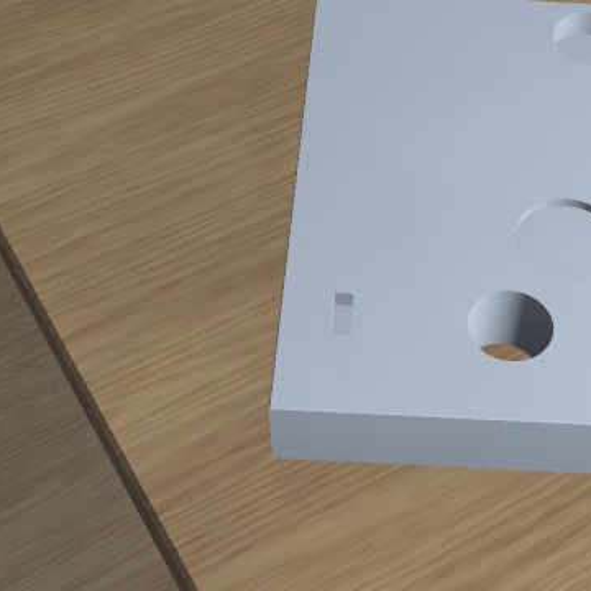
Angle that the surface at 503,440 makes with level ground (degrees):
90
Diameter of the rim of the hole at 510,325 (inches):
1
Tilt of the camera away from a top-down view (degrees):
37
